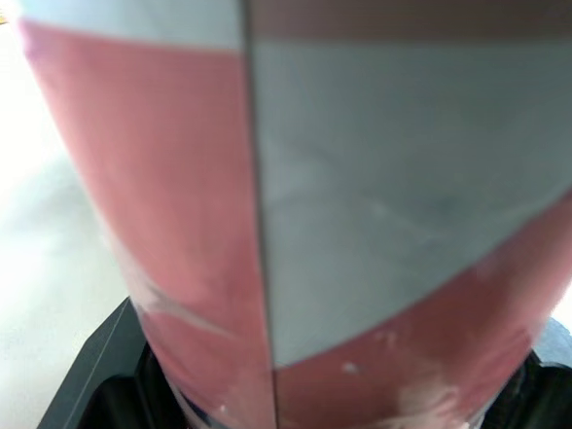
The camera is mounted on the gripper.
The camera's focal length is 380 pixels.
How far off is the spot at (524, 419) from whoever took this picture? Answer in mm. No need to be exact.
63 millimeters
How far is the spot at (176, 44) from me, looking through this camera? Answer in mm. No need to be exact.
44 millimeters
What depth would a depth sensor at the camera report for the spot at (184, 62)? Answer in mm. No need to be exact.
44 millimeters
